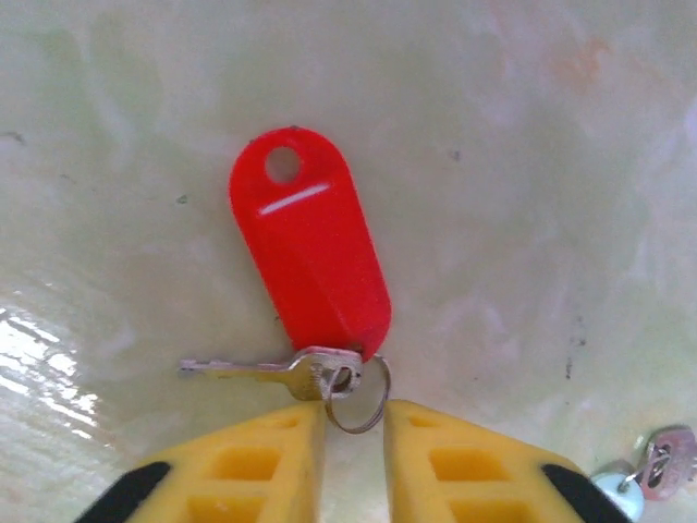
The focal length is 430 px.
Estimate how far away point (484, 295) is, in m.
0.097
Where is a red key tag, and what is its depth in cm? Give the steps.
Location: (301, 222)
Edge pixels: (272, 131), (341, 348)
Size in pixels = sqrt((341 - 272)^2 + (348 - 131)^2) = 228 px
True size ≈ 4.2 cm
Depth = focal length * true size / size in pixels = 430 * 4.2 / 228 = 7.9 cm
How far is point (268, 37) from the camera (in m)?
0.070
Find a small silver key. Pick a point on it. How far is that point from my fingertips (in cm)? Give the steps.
Where the fingertips would meet: pixel (353, 395), depth ≈ 9.5 cm
Small silver key: pixel (306, 375), depth ≈ 8.5 cm
Ahead = object depth - fingertip depth = 8.5 - 9.5 = -1.0 cm
Right of the fingertips ≈ -0.9 cm
Down from the fingertips ≈ -0.7 cm
Distance = sqrt(ahead^2 + right^2 + down^2) = sqrt((-1.0)^2 + (-0.9)^2 + (-0.7)^2) = 1.5 cm
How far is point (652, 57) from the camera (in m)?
0.094
